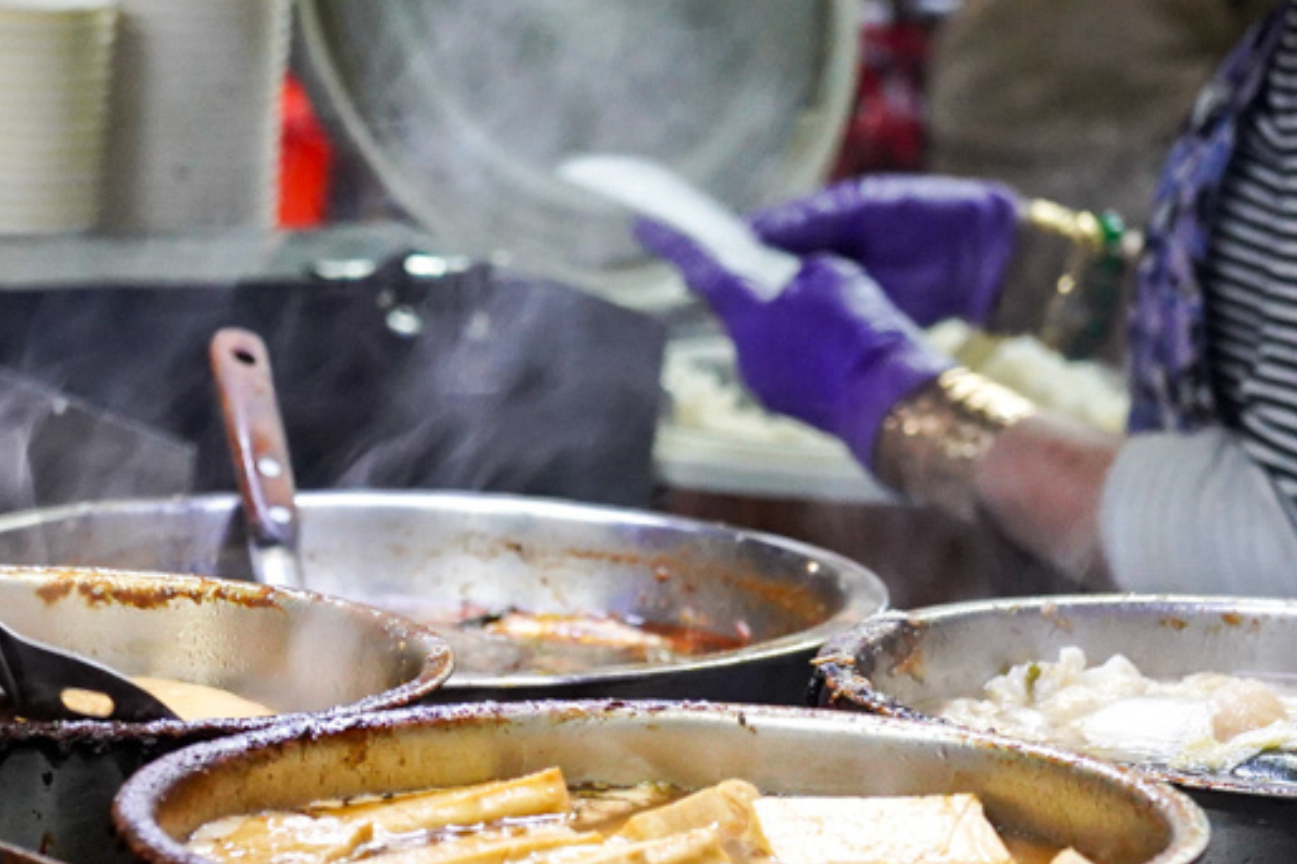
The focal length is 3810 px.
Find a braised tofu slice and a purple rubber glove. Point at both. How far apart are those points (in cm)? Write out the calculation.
Braised tofu slice: at (885, 835), depth ≈ 110.8 cm
Purple rubber glove: at (812, 341), depth ≈ 193.5 cm
Gap across the image ≈ 18.3 cm
Depth gap = 193.5 − 110.8 = 82.7 cm
Total distance = √(gap across the image² + depth gap²) = √(18.3² + 82.7²) = 84.7 cm
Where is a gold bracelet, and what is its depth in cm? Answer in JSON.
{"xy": [945, 437], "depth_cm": 189.2}
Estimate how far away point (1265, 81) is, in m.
1.754
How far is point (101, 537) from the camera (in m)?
1.505
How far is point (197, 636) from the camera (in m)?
1.334
